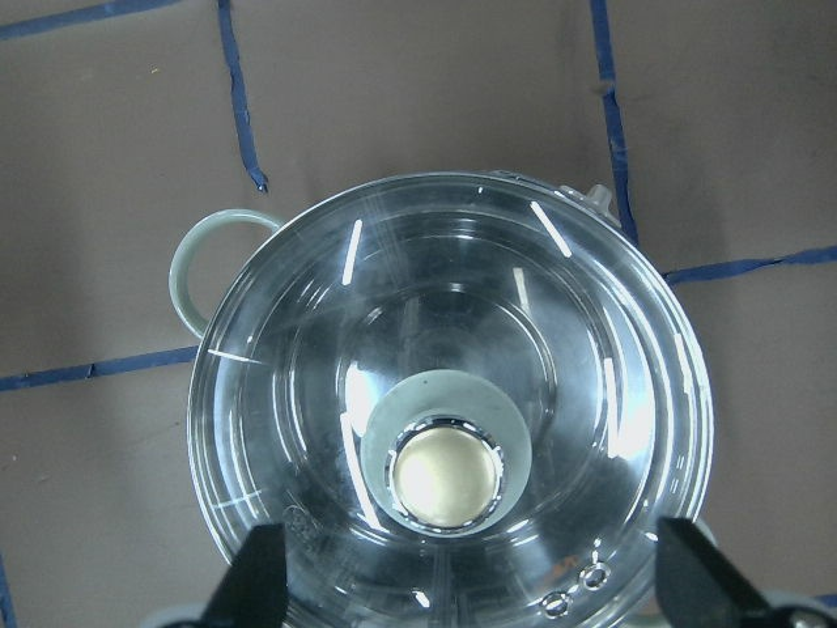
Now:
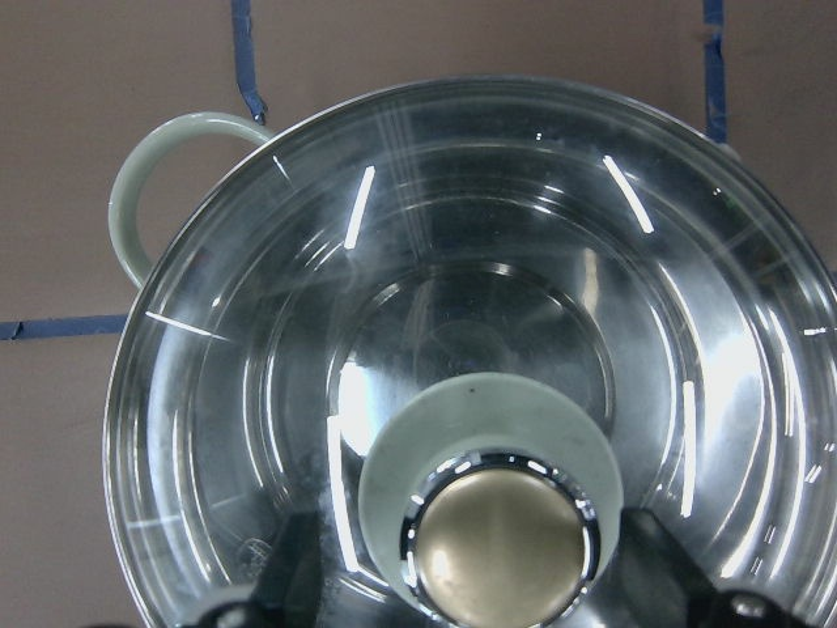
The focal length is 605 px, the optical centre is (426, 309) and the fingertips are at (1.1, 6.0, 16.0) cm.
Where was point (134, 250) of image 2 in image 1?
[188, 308]
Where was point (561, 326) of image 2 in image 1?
[509, 327]
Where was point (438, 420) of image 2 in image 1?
[404, 402]
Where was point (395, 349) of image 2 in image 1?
[384, 356]
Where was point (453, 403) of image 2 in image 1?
[413, 391]
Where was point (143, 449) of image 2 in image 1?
[213, 447]
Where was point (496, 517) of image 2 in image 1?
[443, 456]
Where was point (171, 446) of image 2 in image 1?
[230, 442]
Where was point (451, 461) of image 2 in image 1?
[412, 424]
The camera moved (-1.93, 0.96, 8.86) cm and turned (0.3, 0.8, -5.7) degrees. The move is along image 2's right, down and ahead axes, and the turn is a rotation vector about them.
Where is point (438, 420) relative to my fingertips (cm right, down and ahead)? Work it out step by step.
Same point in image 1: (404, 402)
Lens distortion: small
Corrected for the turn = (404, 402) rotated by (-0.3, -0.8, 5.7) degrees = (386, 402)
Shift in x = 386 - 438 = -52 px
Pixels from centre = 386 - 426 = -40 px
Depth = (focal length · move right - pixels from centre · move ahead) / shift = (605 · (-1.93) - (-40) · 8.86) / (-52) = (-1167.65 - (-354.4)) / (-52) = -813.25 / (-52) = 15.6 cm
Right of the camera = (x - centre x) · depth / focal length = (438 - 426) · 15.6 / 605 = 0.3 cm
Down from the camera = (y - centre y) · depth / focal length = (420 - 309) · 15.6 / 605 = 2.9 cm
From the fingertips = (right, down, depth) - fingertips = (0.3, 2.9, 15.6) - (1.1, 6.0, 16.0) = (-0.8, -3.1, -0.4) cm
Would the fingertips close on that exact spot? no
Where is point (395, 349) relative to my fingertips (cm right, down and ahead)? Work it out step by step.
Same point in image 1: (384, 356)
Lens distortion: small
Corrected for the turn = (384, 356) rotated by (-0.3, -0.8, 5.7) degrees = (371, 354)
Shift in x = 371 - 395 = -24 px
Pixels from centre = 371 - 426 = -55 px
Depth = (focal length · move right - pixels from centre · move ahead) / shift = (605 · (-1.93) - (-55) · 8.86) / (-24) = (-1167.65 - (-487.3)) / (-24) = -680.35 / (-24) = 28.3 cm
Right of the camera = (x - centre x) · depth / focal length = (395 - 426) · 28.3 / 605 = -1.5 cm
Down from the camera = (y - centre y) · depth / focal length = (349 - 309) · 28.3 / 605 = 1.9 cm
From the fingertips = (right, down, depth) - fingertips = (-1.5, 1.9, 28.3) - (1.1, 6.0, 16.0) = (-2.6, -4.1, 12.3) cm
Would the fingertips close on that exact spot? no
